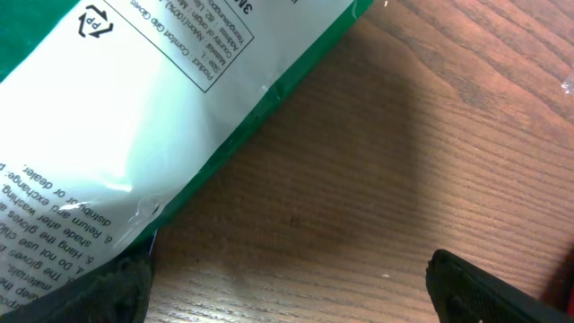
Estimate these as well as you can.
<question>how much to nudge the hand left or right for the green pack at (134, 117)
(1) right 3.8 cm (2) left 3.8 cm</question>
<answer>2</answer>
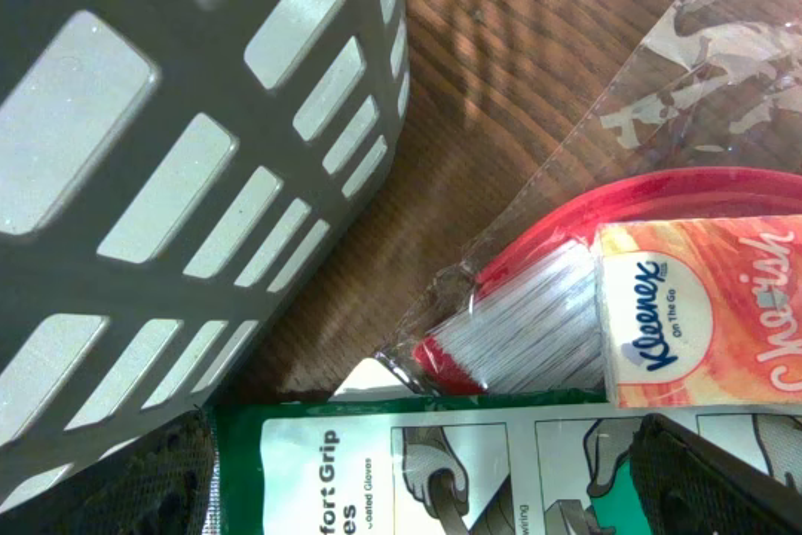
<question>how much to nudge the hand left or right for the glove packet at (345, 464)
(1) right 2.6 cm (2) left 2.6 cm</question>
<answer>2</answer>
